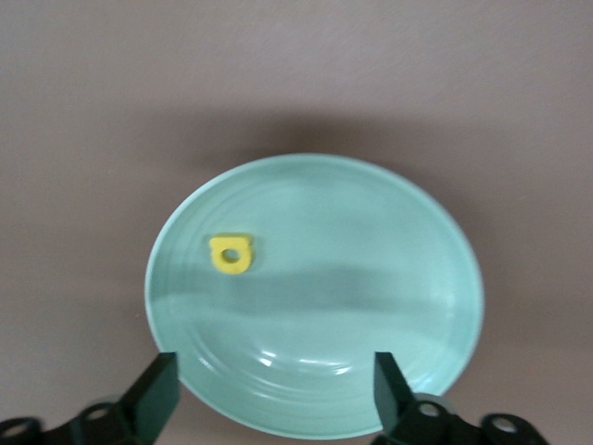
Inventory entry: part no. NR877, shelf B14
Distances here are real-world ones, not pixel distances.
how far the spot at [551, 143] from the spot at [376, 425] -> approx. 20.1 cm
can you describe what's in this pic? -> A mint green plate with a small yellow piece with a round hole on it sits on a plain brownish surface, with two dark gripper fingers at the bottom edge.
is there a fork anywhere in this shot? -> No, no fork.
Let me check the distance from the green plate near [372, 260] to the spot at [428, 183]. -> approx. 5.6 cm
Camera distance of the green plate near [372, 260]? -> approx. 21.6 cm
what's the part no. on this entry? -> The part number is NR877.
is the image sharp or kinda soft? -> Soft, a bit blurry.
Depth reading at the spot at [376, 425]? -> approx. 23.8 cm
